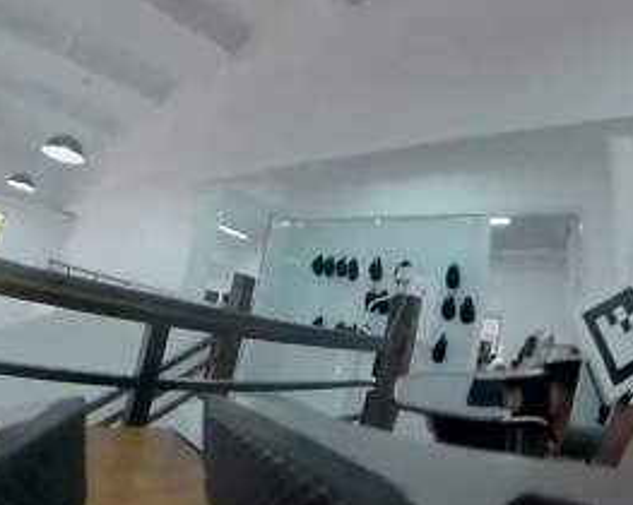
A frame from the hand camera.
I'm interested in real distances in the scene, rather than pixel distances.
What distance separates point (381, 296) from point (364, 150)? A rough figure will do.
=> 2.2 m
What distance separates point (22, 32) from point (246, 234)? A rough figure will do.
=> 3.8 m
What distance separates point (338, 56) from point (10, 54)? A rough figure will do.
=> 3.9 m
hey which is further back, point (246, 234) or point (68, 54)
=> Point (246, 234)
